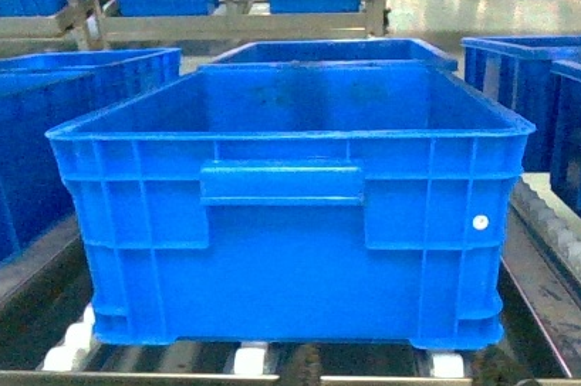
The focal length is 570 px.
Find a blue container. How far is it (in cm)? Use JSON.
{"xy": [303, 200], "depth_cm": 35.7}
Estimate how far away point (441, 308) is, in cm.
40.5
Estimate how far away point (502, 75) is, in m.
0.903
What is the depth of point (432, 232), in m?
0.380
